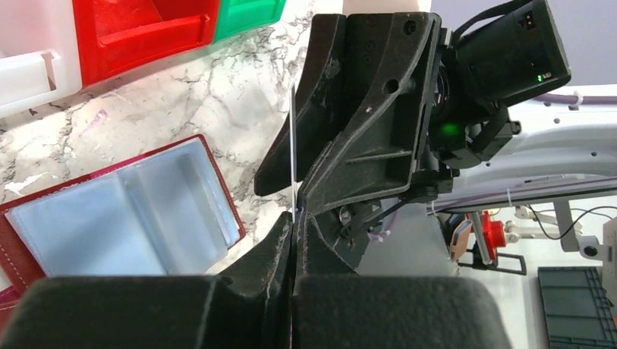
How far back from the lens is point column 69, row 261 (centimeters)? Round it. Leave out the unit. 19
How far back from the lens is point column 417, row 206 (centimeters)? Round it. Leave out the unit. 75
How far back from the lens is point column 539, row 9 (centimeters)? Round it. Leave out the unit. 20
